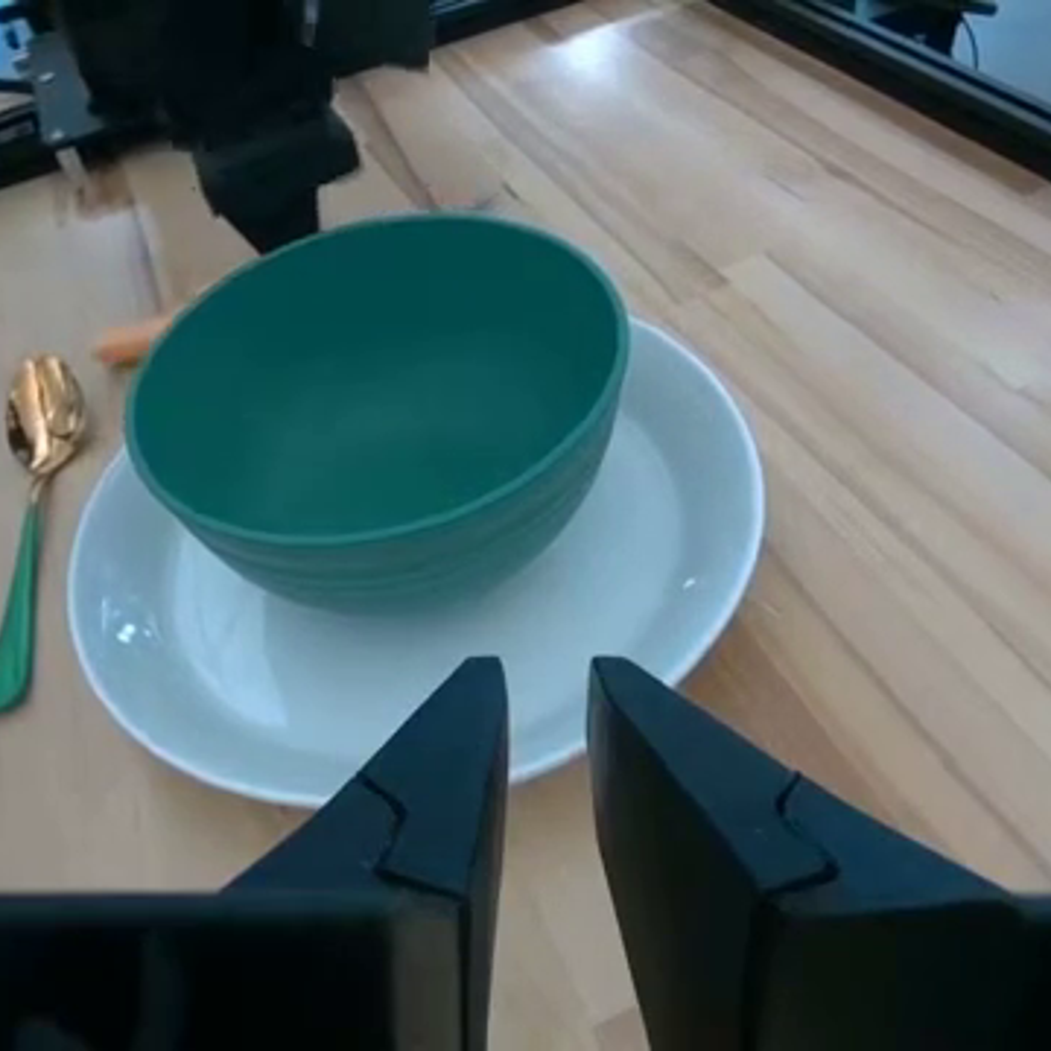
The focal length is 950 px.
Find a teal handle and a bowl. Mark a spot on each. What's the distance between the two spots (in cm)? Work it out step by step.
Teal handle: pixel (13, 655), depth ≈ 32.4 cm
Bowl: pixel (375, 404), depth ≈ 34.8 cm
Difference in the image plane ≈ 15.1 cm
Depth difference = 34.8 - 32.4 = 2.4 cm
Distance = sqrt(difference in the image plane^2 + depth difference^2) = sqrt(15.1^2 + 2.4^2) = 15.3 cm
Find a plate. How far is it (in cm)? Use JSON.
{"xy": [264, 687], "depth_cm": 29.4}
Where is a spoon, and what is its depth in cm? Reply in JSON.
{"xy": [45, 392], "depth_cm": 39.9}
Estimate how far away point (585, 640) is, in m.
0.29
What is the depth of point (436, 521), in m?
0.23
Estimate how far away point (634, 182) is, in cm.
47.7
